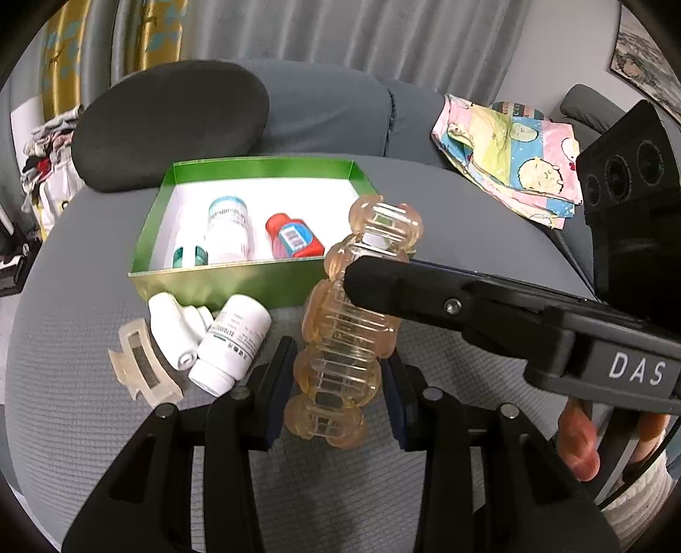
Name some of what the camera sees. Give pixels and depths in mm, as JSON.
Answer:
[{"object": "amber translucent hair clip", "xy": [345, 337], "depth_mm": 90}, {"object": "patterned cloth", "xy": [510, 154], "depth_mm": 685}, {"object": "white bottle", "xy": [227, 230], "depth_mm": 248}, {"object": "green box", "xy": [238, 272], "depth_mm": 201}, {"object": "red bottle", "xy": [293, 238], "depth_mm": 257}, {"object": "dark cushion", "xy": [170, 123], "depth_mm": 305}]

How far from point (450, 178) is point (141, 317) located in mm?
734

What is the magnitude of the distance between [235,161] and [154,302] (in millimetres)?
222

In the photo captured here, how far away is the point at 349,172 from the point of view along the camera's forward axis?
378 millimetres

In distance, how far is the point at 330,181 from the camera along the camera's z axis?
0.381m

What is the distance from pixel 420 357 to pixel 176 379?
9.29 inches

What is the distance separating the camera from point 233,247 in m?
0.243

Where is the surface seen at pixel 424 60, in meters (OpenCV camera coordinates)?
(0.382, -1.011, 0.852)

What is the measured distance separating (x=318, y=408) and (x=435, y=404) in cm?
3.9

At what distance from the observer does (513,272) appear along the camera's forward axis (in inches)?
16.33

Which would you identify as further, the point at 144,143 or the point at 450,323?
the point at 144,143

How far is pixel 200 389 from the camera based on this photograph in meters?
0.183

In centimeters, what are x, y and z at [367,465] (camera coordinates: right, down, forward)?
(2.0, 15.2, 17.1)

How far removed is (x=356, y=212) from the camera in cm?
10.0

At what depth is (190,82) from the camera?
0.316m

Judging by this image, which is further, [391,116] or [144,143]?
[391,116]

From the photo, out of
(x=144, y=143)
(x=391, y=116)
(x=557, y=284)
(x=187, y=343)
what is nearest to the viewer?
(x=187, y=343)

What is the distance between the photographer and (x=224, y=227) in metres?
0.248
